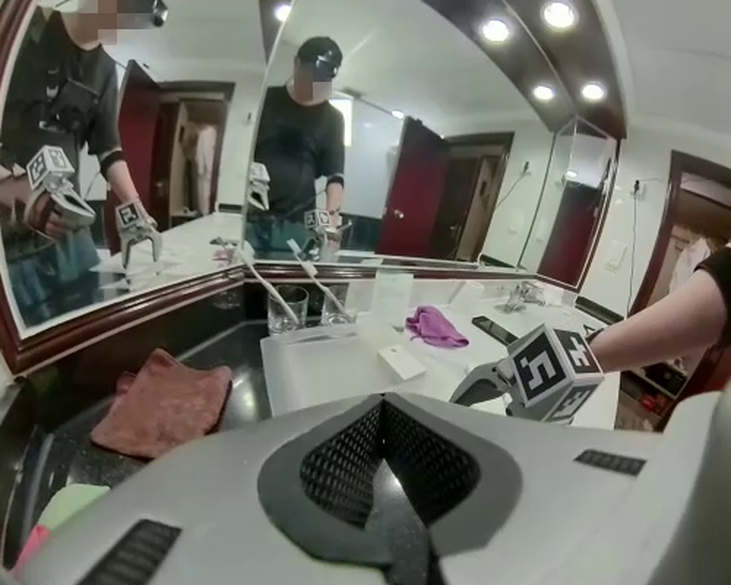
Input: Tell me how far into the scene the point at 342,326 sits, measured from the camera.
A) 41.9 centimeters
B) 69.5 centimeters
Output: A) 41.9 centimeters
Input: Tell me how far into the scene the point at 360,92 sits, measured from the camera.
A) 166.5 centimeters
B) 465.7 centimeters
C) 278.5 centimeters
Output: A) 166.5 centimeters
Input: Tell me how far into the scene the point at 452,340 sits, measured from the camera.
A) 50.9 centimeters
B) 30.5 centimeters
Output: A) 50.9 centimeters
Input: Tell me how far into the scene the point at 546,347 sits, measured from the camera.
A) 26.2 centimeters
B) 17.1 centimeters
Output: B) 17.1 centimeters
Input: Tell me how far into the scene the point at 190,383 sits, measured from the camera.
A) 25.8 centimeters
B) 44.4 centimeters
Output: A) 25.8 centimeters
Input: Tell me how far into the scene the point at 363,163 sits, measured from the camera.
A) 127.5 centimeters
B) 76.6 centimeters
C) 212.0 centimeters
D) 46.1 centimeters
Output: C) 212.0 centimeters
